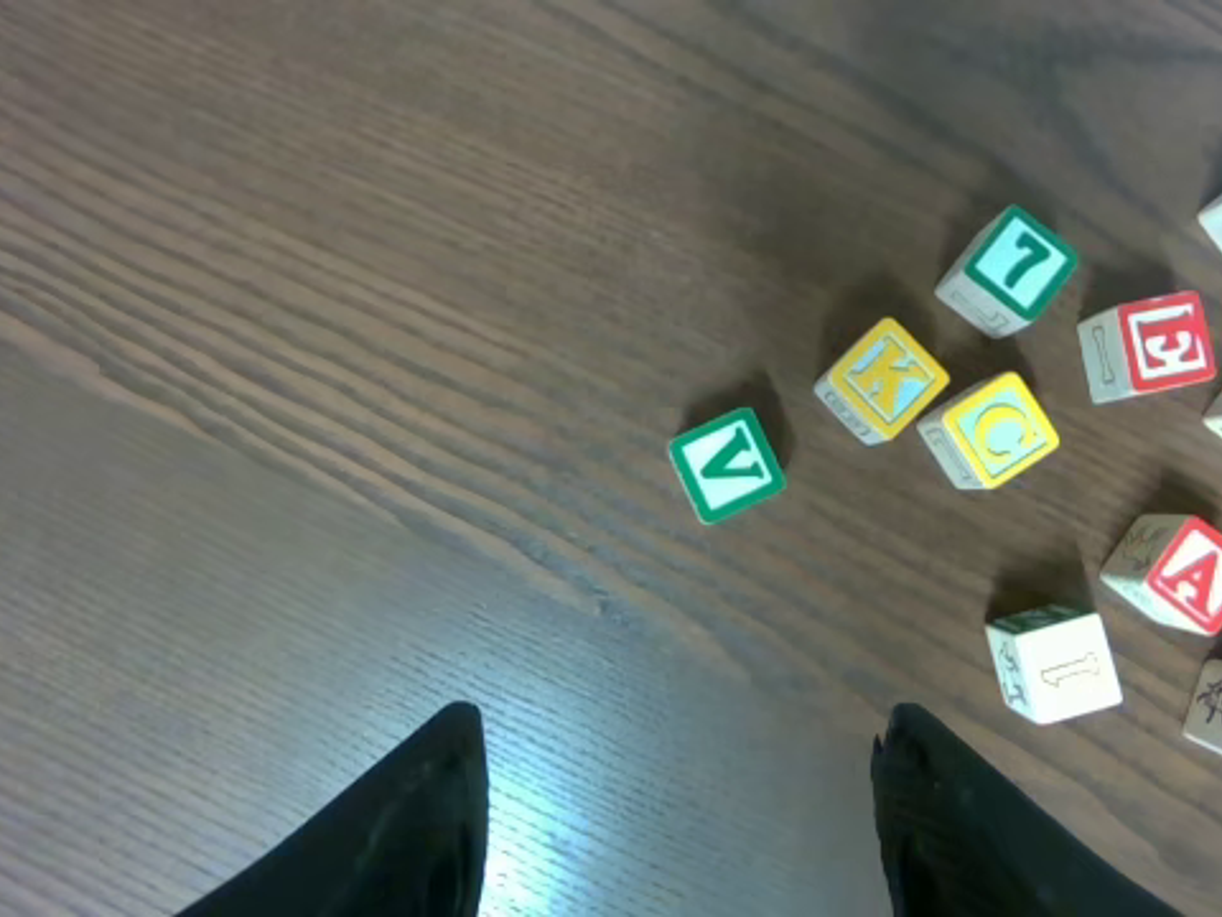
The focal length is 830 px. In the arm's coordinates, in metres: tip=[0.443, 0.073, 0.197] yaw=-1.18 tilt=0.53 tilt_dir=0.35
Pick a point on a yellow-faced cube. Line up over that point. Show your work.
Yellow-faced cube: pixel (882, 383)
Where the gripper would land: (657, 597)
Error right in the image ≈ 0.072 m
Error up in the image ≈ 0.073 m
Image right, in the arm's axes = (cos(yaw), sin(yaw)) = (cos(-1.18), sin(-1.18)) = (0.381, -0.925)
Image up, in the arm's axes = (-sin(yaw), cos(yaw)) = (0.925, 0.381)
Move = error right × image right + error up × image up = 0.072 × (0.381, -0.925) + 0.073 × (0.925, 0.381) = (0.095, -0.039) m
Target = tip + move = (0.443, 0.073) + (0.095, -0.039) = (0.538, 0.034) m
Length of the move = √(0.095² + (-0.039)²) = 0.103 m
Lined up already (within 0.02 m)? 0.103 ≥ 0.02, so no
